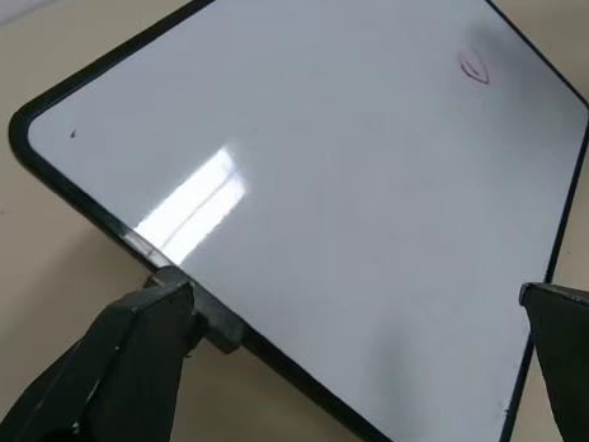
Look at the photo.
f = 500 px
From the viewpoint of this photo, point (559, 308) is 8.9 centimetres away.
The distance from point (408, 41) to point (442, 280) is 12.3 centimetres.
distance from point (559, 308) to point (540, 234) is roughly 15.5 centimetres
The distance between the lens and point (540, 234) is 22.9 centimetres.
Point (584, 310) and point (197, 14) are 16.3 centimetres apart.
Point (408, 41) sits 24.5 centimetres from the camera.
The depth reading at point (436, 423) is 16.2 centimetres.
